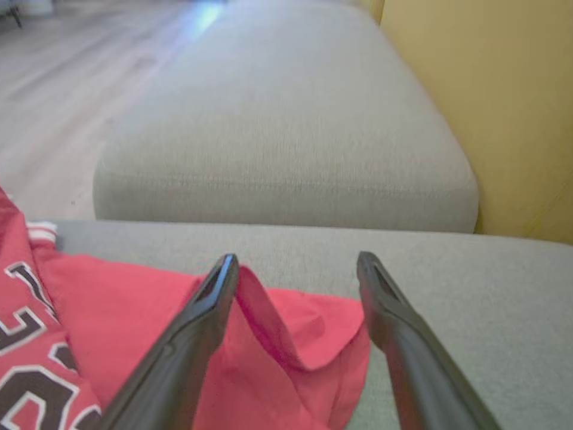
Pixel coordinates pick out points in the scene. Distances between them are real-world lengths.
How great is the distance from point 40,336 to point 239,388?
0.398 ft

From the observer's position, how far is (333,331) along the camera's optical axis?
0.17 m

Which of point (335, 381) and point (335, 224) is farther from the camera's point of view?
point (335, 224)

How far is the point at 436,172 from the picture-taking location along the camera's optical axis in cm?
40.3

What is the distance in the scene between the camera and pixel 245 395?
0.12 m

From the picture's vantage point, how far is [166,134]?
414mm

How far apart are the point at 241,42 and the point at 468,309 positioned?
2.343 feet

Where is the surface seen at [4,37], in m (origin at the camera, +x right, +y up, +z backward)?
(-1.860, 1.174, -1.952)

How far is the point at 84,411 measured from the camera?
129mm

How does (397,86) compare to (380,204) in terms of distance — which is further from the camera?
(397,86)

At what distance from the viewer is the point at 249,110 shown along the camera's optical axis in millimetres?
457

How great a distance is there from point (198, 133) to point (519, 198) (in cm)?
43.9

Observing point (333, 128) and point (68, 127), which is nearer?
point (333, 128)

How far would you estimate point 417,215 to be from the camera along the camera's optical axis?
388 mm

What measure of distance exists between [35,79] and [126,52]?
493 millimetres

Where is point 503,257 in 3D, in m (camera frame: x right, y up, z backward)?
(0.203, -0.039, -0.265)

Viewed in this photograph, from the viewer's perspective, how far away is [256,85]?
0.53 meters
